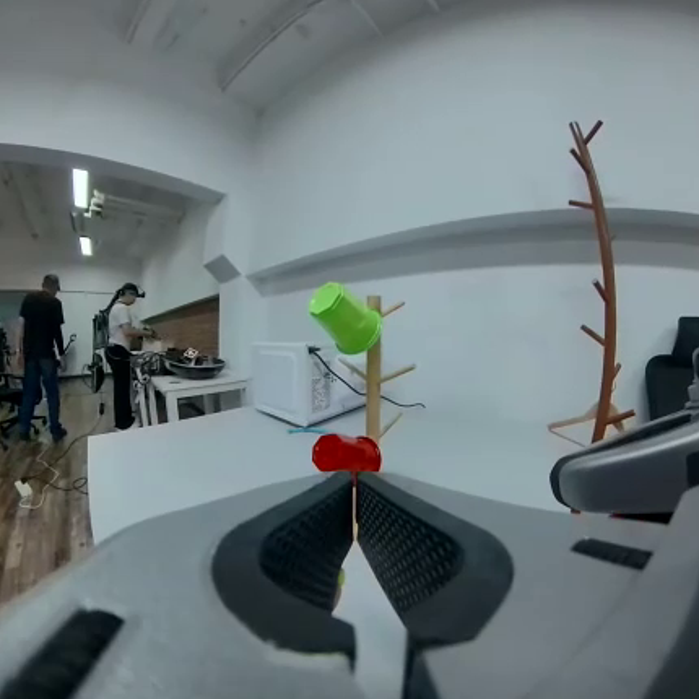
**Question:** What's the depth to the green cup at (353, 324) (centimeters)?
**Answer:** Approx. 28.4cm

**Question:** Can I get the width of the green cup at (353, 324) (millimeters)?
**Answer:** Approx. 54mm

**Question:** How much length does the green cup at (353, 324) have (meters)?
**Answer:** Approx. 0.093m

